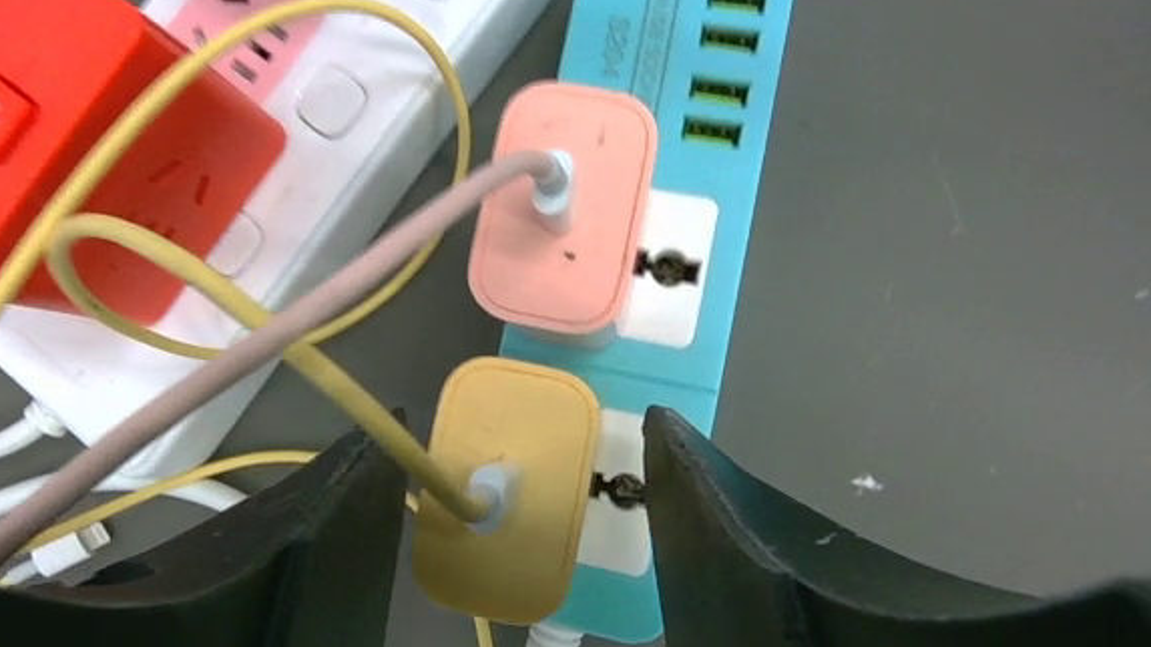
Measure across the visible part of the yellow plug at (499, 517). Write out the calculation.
Actual span ≈ 4.2 cm
Edge pixels: (481, 616), (529, 363)
Span in the image = √((529 − 481)² + (616 − 363)²) = 258 px
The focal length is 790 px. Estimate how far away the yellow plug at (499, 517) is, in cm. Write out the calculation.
Distance = focal length × actual span / span in the image = 790 × 4.2 / 258 = 12.9 cm
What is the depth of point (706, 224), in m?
0.172
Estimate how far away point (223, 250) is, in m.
0.189
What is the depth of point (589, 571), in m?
0.168
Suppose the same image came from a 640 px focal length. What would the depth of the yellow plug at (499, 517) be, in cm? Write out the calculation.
Distance = focal length × actual span / span in the image = 640 × 4.2 / 258 = 10.4 cm
